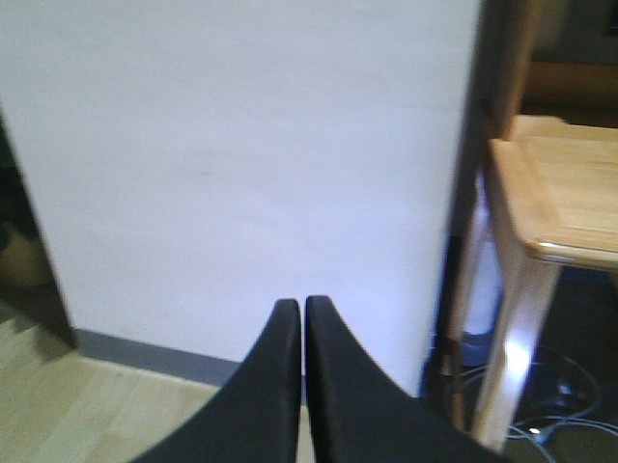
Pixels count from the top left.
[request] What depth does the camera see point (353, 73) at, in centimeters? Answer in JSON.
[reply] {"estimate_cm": 75.3}
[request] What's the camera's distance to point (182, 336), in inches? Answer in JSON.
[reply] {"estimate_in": 46.4}
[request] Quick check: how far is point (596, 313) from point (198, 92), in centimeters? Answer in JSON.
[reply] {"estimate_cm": 137.1}
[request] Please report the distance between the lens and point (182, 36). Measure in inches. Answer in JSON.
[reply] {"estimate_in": 31.1}
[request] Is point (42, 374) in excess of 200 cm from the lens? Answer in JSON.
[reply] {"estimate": false}
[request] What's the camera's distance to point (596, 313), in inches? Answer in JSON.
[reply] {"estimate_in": 58.4}
